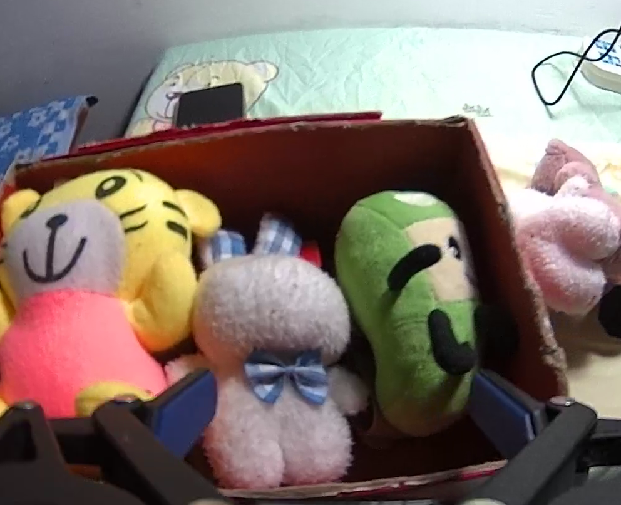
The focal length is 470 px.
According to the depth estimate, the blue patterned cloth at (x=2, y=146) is 51.7 cm from the camera.
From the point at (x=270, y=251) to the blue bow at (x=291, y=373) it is 9.0 cm.
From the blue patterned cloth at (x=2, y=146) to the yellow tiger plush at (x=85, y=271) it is 46.8 cm.
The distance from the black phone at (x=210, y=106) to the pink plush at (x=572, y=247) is 37.7 cm.
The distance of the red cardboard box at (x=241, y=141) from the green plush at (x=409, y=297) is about 12.7 cm.
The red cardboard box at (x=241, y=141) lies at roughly 25.6 cm from the camera.
